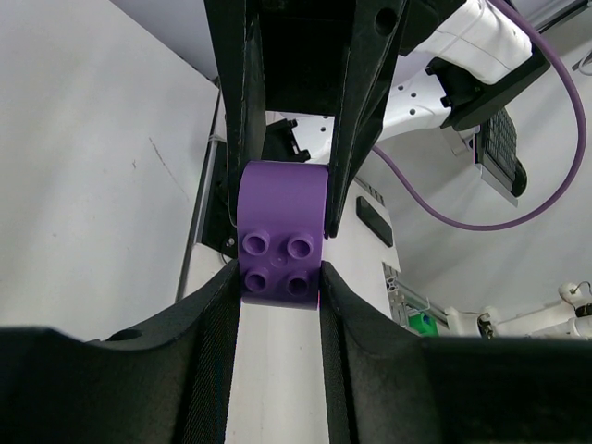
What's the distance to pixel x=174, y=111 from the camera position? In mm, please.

549

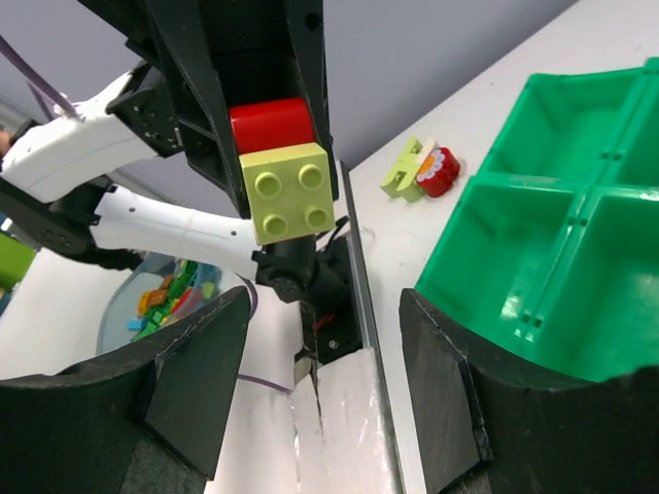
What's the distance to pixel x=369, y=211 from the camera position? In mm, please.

651

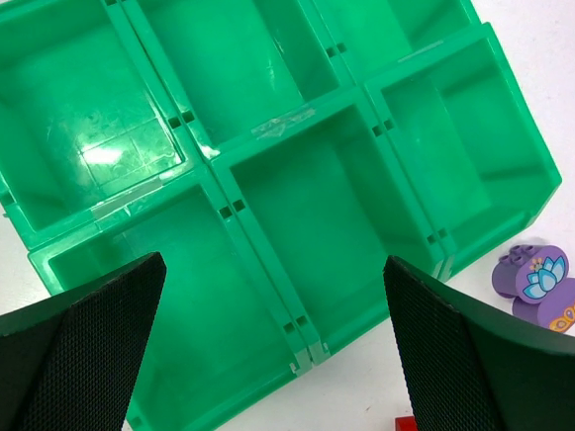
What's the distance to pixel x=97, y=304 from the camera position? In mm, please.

100

